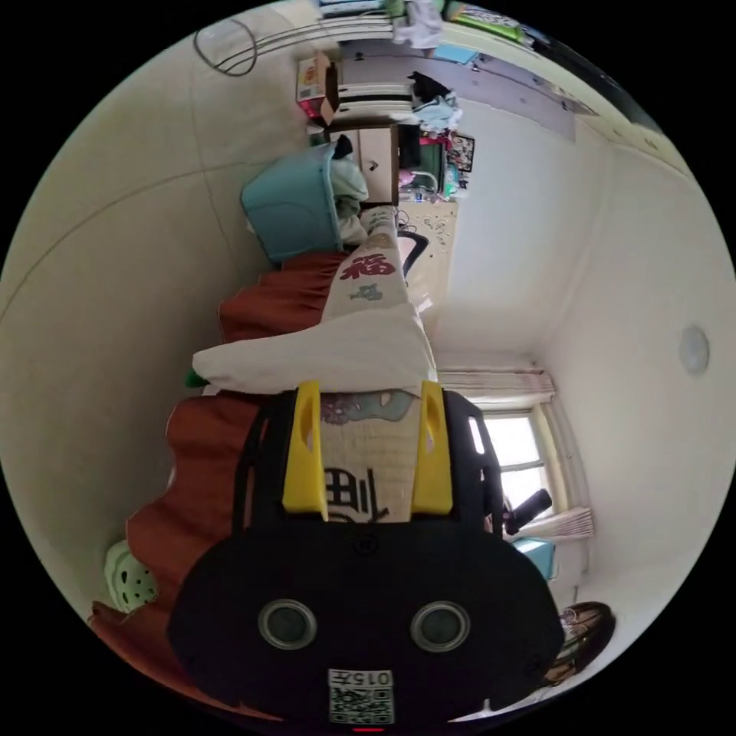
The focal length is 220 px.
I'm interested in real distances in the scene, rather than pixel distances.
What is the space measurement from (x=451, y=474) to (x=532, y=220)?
7.778 feet

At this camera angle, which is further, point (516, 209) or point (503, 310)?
point (503, 310)

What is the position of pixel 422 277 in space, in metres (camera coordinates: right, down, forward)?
(0.501, -0.931, 1.903)

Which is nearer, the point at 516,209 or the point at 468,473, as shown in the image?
the point at 468,473

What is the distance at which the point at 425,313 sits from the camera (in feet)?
7.397

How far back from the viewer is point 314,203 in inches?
16.85

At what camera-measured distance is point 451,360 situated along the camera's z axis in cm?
257.8

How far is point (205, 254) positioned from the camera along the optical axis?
1.093 ft

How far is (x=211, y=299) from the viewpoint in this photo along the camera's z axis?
0.375 metres

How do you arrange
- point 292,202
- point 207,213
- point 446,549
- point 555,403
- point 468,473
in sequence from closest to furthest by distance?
point 446,549 < point 468,473 < point 207,213 < point 292,202 < point 555,403

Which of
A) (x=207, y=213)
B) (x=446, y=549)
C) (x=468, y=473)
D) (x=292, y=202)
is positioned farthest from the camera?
(x=292, y=202)

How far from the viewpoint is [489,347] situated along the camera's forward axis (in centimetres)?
253.9

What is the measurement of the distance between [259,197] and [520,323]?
2.768 m

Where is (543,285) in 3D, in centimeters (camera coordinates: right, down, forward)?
(188.0, -96.5, 174.2)

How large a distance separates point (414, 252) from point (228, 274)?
3.926ft

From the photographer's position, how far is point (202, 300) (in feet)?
1.146

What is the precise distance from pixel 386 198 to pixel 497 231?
3.814ft

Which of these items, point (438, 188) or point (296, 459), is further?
point (438, 188)

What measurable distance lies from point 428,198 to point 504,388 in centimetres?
200.0

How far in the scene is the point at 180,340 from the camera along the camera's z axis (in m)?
0.300

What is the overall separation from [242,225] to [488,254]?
2.046 meters

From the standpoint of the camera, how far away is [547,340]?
215.4 cm

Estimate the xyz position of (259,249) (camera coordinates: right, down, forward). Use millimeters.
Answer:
(-339, -385, 542)
